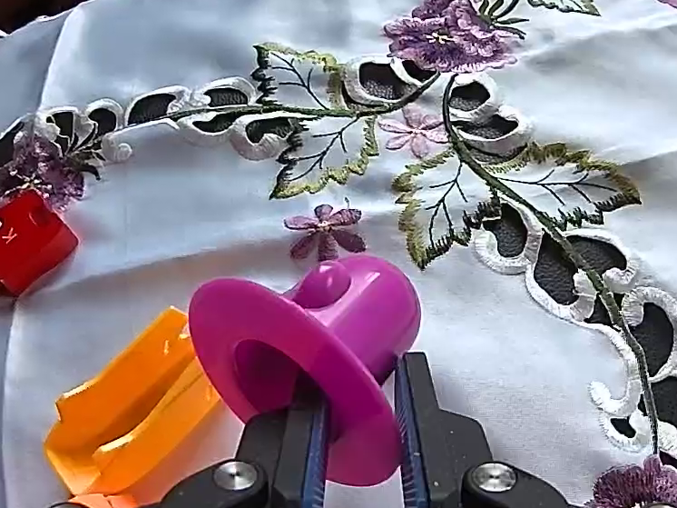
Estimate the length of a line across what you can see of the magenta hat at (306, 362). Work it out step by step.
Actual size ≈ 4.4 cm
Edges: (193, 347), (389, 374)
Apparent size = √((389 - 193)² + (374 - 347)²) = 198 px
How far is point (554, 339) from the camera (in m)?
0.170
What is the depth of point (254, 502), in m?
0.074
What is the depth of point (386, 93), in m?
0.237
